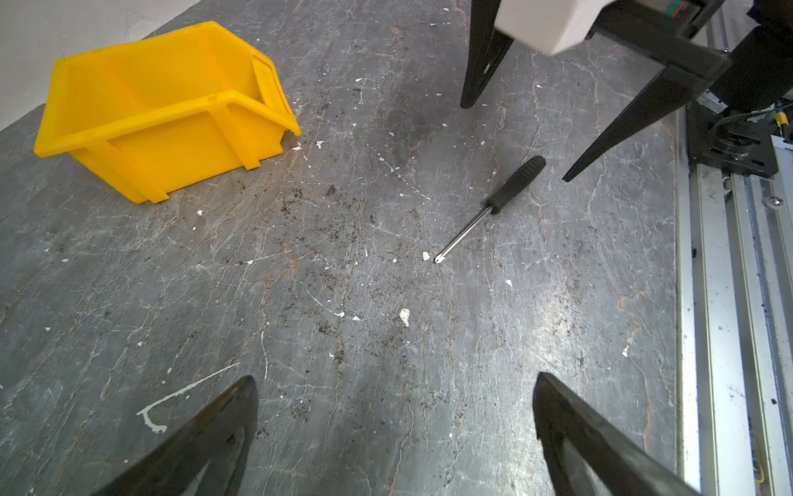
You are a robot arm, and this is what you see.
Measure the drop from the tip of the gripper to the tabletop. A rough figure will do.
The tips are 118 millimeters up.
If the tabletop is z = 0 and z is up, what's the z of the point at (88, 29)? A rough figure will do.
It's 28 millimeters up.
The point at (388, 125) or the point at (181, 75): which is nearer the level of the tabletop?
It's the point at (388, 125).
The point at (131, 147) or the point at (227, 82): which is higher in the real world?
The point at (131, 147) is higher.
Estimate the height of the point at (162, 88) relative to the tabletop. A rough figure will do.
It's 45 millimeters up.
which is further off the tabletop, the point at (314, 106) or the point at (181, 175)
It's the point at (181, 175).
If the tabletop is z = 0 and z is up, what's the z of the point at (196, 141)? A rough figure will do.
It's 49 millimeters up.
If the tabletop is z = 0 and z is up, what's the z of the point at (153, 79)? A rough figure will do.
It's 55 millimeters up.
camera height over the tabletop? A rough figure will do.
It's 224 millimeters up.
